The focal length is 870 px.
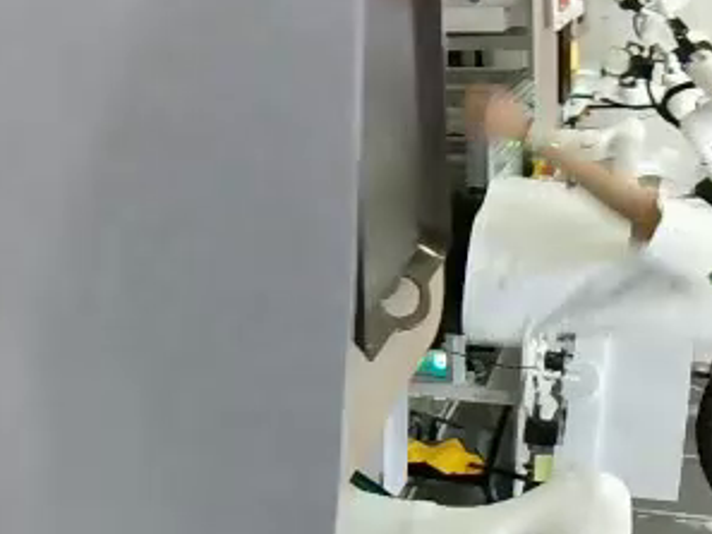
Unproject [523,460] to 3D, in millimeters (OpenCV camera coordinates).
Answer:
(529, 596, 2618)

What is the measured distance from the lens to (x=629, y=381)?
8.254 feet

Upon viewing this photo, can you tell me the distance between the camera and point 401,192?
81.5 cm

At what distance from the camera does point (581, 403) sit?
2.573 meters

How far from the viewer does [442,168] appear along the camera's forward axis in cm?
91.2

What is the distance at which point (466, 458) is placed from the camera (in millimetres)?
2696

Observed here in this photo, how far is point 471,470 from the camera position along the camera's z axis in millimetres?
2719

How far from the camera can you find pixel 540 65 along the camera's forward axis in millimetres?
2112

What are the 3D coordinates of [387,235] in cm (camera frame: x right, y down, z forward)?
(2.8, -2.8, 78.1)

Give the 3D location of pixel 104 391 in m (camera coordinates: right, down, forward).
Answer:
(-0.050, 0.024, 0.165)

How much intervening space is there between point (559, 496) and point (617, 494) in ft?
0.238

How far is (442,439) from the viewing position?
9.119 ft

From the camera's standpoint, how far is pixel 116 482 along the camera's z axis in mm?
169

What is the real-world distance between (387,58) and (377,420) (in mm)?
334
